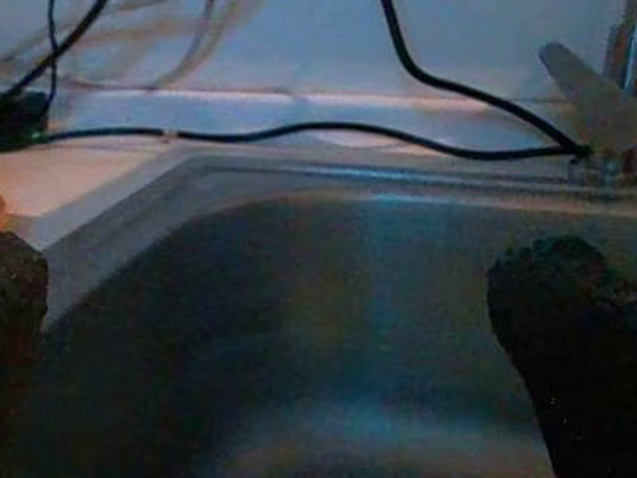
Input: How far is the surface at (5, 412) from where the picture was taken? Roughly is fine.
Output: 3 in
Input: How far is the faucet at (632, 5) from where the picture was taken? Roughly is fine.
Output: 15 in
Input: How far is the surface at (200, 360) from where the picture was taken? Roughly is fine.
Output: 14 in
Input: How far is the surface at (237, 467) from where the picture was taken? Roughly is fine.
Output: 15 in
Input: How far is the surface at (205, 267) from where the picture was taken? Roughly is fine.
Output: 14 in
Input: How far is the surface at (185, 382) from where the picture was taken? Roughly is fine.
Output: 14 in
